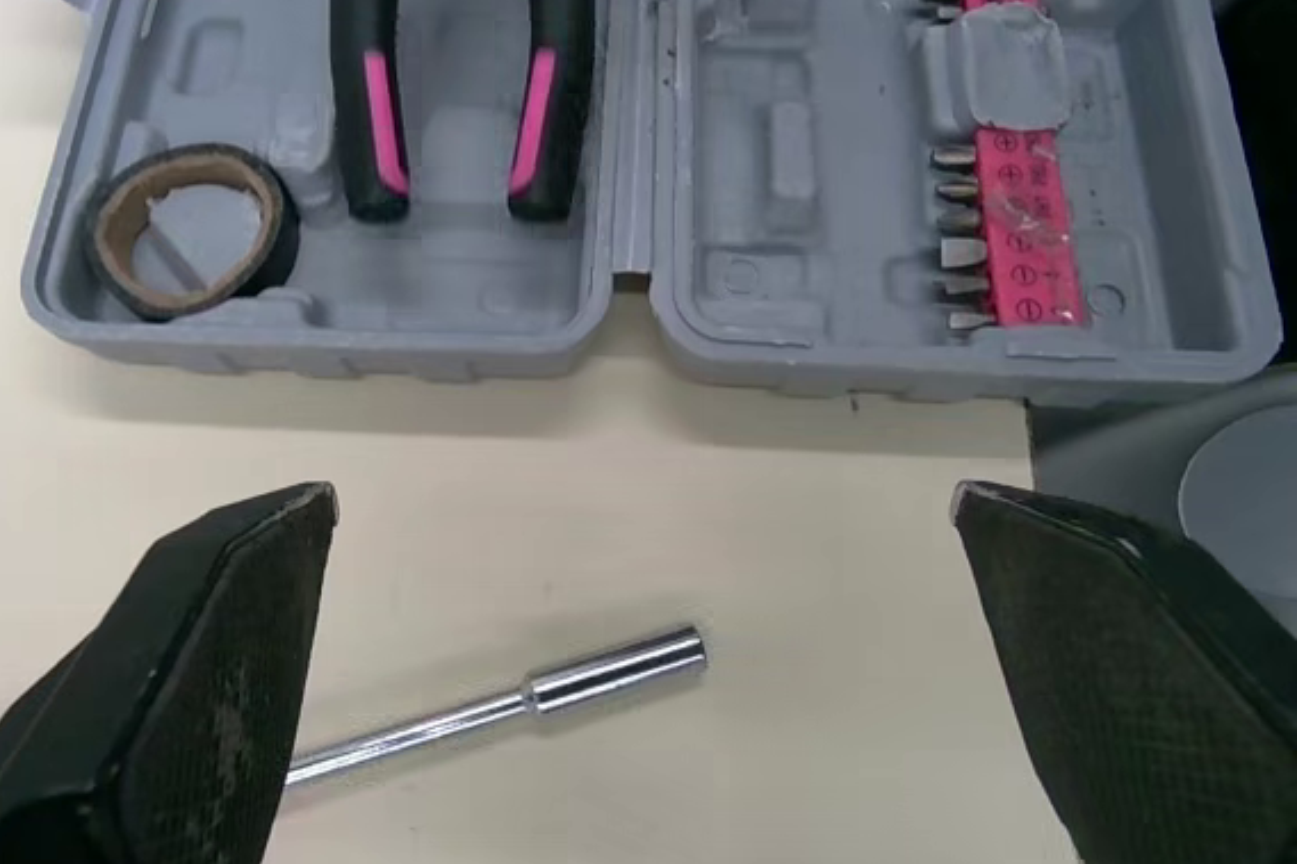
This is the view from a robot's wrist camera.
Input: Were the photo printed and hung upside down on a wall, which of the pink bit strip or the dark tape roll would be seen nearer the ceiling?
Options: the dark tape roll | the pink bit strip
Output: the dark tape roll
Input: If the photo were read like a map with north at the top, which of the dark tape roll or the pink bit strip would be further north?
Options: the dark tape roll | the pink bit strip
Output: the pink bit strip
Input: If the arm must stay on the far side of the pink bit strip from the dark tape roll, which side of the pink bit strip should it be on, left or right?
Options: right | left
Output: right
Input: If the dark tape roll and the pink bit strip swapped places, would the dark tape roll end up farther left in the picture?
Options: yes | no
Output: no
